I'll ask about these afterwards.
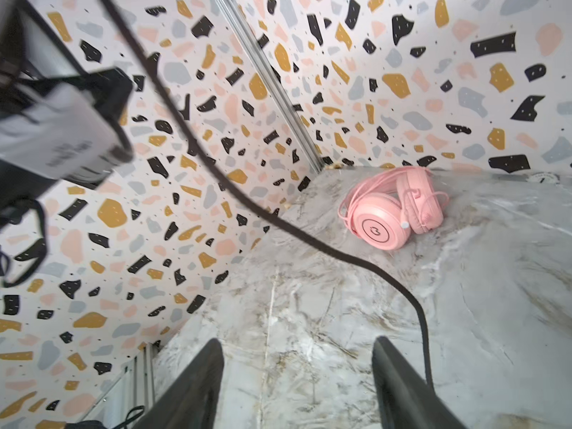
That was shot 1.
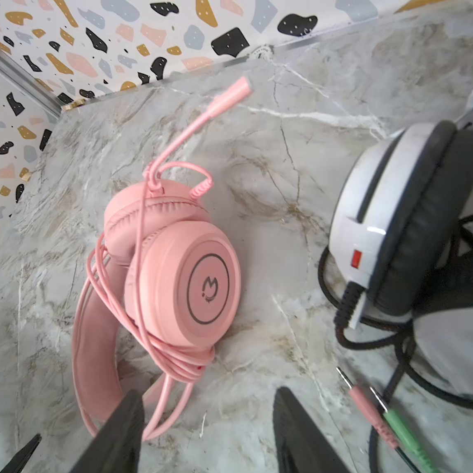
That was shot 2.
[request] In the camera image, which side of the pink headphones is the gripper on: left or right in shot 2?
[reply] right
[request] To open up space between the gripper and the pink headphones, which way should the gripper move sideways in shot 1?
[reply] left
